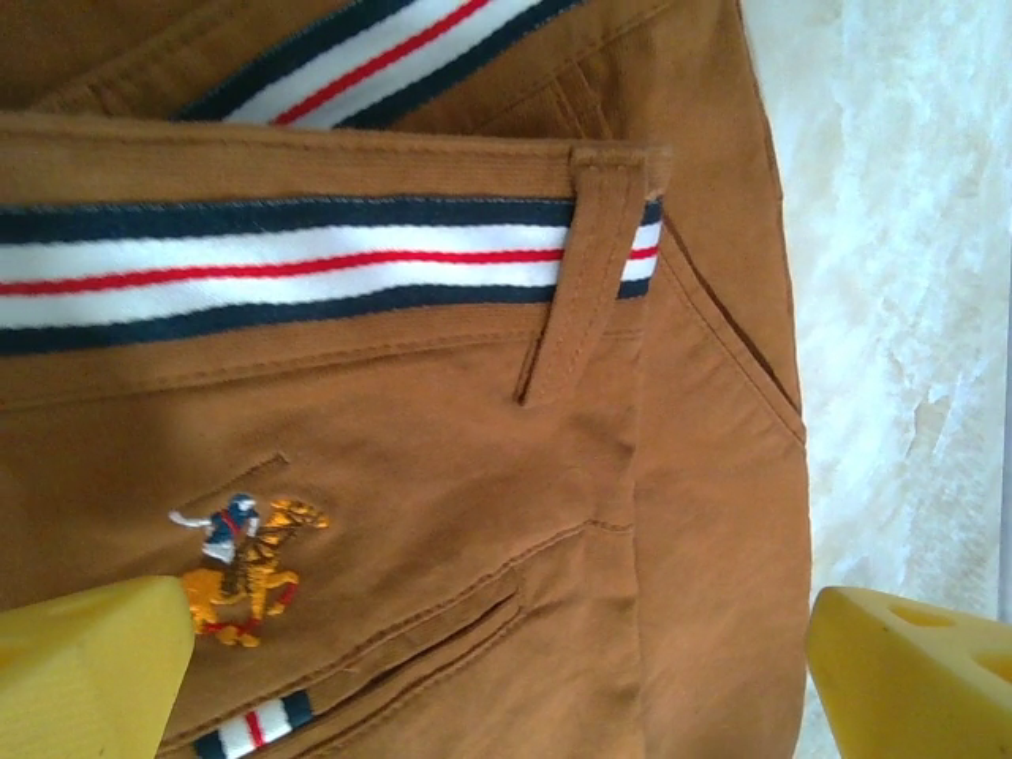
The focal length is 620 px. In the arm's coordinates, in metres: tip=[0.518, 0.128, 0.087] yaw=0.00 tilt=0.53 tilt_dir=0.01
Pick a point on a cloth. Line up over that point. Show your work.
Cloth: at (399, 331)
Spot straight below the gripper: (371, 441)
Error right in the image: about 0.007 m
Error up in the image: about 0.026 m
Image right, in the arm's axes = (cos(yaw), sin(yaw)) = (cos(0.00), sin(0.00)) = (1.000, 0.000)
Image up, in the arm's axes = (-sin(yaw), cos(yaw)) = (0.000, 1.000)
Move = error right * image right + error up * image up = 0.007 * (1.000, 0.000) + 0.026 * (0.000, 1.000) = (0.007, 0.026) m
Goal = tip + move = (0.518, 0.128) + (0.007, 0.026) = (0.525, 0.154) m
Distance to move = sqrt(0.007^2 + 0.026^2) = 0.027 m
Lined up already (within 0.02 m)? 0.027 >= 0.02, so no
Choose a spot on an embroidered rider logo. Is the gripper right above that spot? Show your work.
Embroidered rider logo: at (244, 585)
Spot straight below the gripper: (371, 441)
Error right in the image: about -0.032 m
Error up in the image: about -0.024 m
Image right, in the arm's axes = (cos(yaw), sin(yaw)) = (cos(0.00), sin(0.00)) = (1.000, 0.000)
Image up, in the arm's axes = (-sin(yaw), cos(yaw)) = (0.000, 1.000)
Move = error right * image right + error up * image up = -0.032 * (1.000, 0.000) + (-0.024) * (0.000, 1.000) = (-0.032, -0.024) m
Goal = tip + move = (0.518, 0.128) + (-0.032, -0.024) = (0.486, 0.104) m
Distance to move = sqrt((-0.032)^2 + (-0.024)^2) = 0.040 m
Lined up (within 0.02 m)? 0.040 >= 0.02, so no
